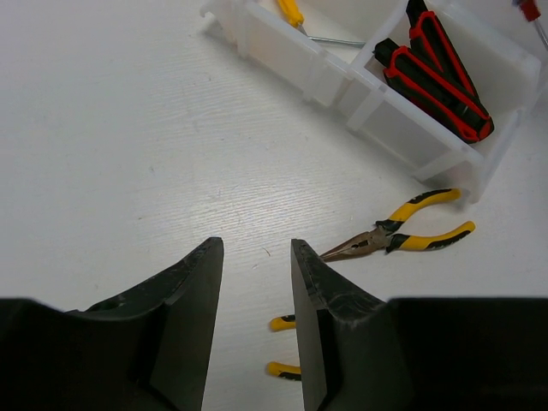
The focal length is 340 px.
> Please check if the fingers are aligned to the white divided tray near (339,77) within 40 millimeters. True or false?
False.
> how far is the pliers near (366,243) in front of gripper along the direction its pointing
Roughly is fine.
103 millimeters.
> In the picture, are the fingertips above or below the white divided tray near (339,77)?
Below.
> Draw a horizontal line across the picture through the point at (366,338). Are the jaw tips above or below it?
Above.
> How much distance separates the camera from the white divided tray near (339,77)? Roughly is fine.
308 millimeters.
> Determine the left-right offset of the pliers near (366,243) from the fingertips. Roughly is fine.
Right 102 millimeters.
